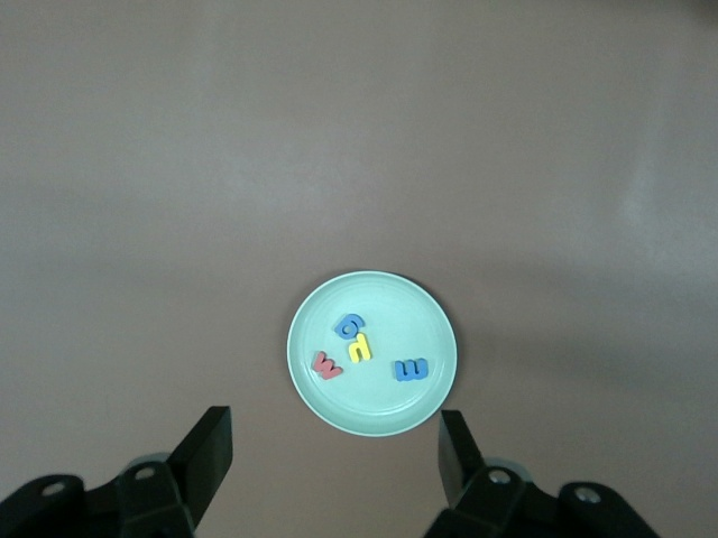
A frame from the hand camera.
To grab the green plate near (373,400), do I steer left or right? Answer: right
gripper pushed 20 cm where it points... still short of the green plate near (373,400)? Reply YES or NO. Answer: YES
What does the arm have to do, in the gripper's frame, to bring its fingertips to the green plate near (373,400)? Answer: 2.3 cm to the right, then 12.6 cm down, then 36.1 cm forward
